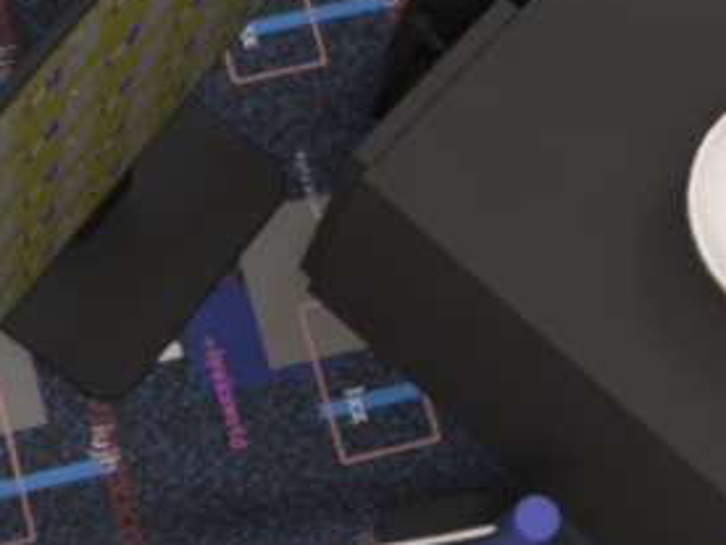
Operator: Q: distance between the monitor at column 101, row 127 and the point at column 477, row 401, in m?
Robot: 0.3 m
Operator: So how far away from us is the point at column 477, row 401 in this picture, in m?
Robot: 1.3 m
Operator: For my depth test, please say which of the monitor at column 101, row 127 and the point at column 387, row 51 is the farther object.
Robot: The point at column 387, row 51
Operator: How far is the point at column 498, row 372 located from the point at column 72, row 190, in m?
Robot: 0.3 m
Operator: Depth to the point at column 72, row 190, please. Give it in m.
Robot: 1.2 m
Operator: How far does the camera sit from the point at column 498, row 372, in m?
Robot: 1.2 m
